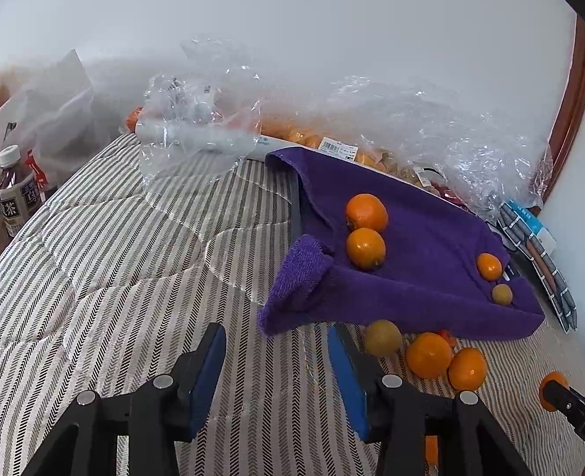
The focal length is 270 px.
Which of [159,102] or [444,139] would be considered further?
[444,139]

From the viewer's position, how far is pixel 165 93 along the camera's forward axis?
0.249 meters

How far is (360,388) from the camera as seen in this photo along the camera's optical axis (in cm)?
7.2

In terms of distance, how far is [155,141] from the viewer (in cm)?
22.3

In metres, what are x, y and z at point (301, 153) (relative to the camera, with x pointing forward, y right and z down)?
(0.302, 0.011, -0.099)

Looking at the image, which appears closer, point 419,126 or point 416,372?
point 416,372

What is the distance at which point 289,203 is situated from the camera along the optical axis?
0.922 ft

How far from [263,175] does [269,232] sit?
4.37 inches

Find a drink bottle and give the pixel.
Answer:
[14,189]

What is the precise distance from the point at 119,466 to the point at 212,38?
53.2 centimetres

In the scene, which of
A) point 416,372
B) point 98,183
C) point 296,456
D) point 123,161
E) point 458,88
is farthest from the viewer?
point 458,88

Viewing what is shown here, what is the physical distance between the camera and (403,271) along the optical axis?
0.781 ft

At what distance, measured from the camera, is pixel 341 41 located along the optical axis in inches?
14.60

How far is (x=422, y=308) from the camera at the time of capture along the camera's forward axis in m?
0.174

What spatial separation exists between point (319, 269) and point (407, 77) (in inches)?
17.96

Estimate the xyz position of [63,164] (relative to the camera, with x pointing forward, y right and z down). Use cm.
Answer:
(30.5, -36.3, -13.0)

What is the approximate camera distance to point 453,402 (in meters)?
0.064

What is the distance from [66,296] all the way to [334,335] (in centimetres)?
16.3
